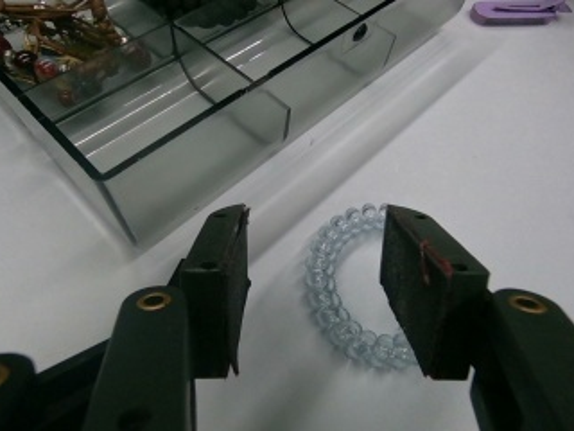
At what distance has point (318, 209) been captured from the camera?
13.6 cm

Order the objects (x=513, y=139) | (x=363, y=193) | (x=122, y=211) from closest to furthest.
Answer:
1. (x=122, y=211)
2. (x=363, y=193)
3. (x=513, y=139)

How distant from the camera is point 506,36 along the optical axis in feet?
0.653

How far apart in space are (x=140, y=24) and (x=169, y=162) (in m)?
0.107

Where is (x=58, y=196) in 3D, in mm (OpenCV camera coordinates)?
(-78, -6, 130)

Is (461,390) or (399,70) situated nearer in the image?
(461,390)

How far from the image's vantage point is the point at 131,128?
14.5 centimetres

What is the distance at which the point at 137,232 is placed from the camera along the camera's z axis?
0.108m

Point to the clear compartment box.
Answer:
[194,117]

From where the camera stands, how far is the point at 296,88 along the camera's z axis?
0.118 meters

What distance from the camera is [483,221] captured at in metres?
0.140

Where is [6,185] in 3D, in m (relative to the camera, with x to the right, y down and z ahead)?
(-0.096, -0.010, 0.130)

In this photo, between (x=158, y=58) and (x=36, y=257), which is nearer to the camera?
(x=36, y=257)

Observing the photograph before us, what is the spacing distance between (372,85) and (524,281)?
98 mm

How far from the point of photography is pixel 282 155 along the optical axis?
147 mm

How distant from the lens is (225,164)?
4.66 inches

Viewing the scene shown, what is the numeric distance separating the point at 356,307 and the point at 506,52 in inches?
6.17

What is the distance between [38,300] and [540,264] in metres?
0.160

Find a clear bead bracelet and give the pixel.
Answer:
(347, 290)
